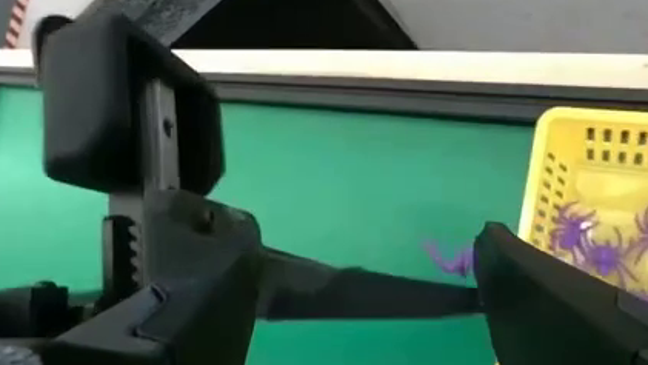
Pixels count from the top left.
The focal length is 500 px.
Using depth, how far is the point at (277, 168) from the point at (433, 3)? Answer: 994mm
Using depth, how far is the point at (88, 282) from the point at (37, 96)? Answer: 239mm
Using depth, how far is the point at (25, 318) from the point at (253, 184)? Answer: 266mm
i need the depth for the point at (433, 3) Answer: 1221mm
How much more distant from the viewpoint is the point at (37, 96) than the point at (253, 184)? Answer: 167mm
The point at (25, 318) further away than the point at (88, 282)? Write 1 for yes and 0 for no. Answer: 0
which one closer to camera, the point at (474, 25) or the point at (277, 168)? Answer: the point at (277, 168)
